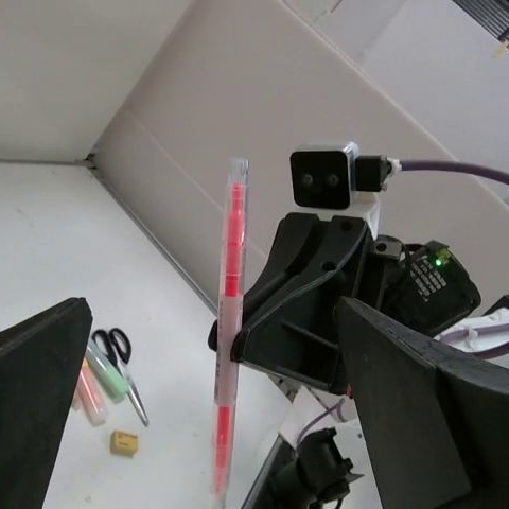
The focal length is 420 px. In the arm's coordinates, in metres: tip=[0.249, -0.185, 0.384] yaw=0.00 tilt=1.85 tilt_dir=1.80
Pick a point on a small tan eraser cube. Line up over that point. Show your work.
Small tan eraser cube: pixel (125, 441)
Spot straight below the gripper: below the picture
Gap right in the picture ≈ 0.134 m
Gap up in the picture ≈ 0.213 m
Picture right, in the arm's axes = (cos(yaw), sin(yaw)) = (cos(0.00), sin(0.00)) = (1.000, 0.000)
Picture up, in the arm's axes = (-sin(yaw), cos(yaw)) = (0.000, 1.000)
Move = gap right × picture right + gap up × picture up = 0.134 × (1.000, 0.000) + 0.213 × (0.000, 1.000) = (0.134, 0.213) m
Target = tip + move = (0.249, -0.185) + (0.134, 0.213) = (0.383, 0.028) m
Length of the move = √(0.134² + 0.213²) = 0.252 m
Lined up before moving (within 0.02 m)? 0.252 ≥ 0.02, so no
